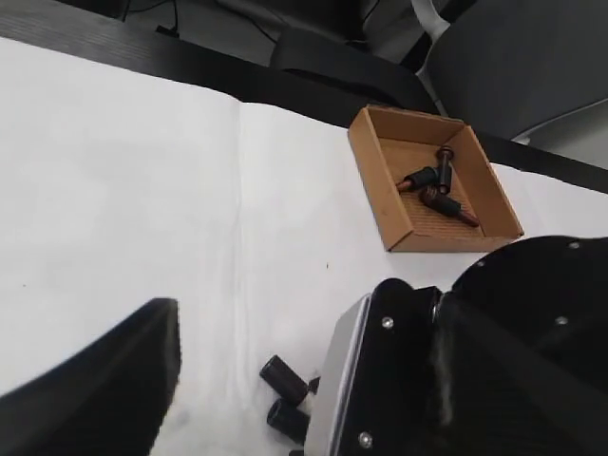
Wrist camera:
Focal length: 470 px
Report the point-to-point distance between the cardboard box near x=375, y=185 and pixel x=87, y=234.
The distance is about 259 mm.
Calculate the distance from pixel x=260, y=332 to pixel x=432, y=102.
1030 mm or so.
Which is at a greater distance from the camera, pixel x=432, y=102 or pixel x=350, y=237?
Pixel x=432, y=102 lies farther out.
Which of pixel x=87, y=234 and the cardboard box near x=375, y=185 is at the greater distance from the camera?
The cardboard box near x=375, y=185.
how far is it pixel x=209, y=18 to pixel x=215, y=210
approx 1552 mm
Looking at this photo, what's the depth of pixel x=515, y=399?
It's about 83 mm away.
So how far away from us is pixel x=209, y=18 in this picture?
Roughly 1745 mm.
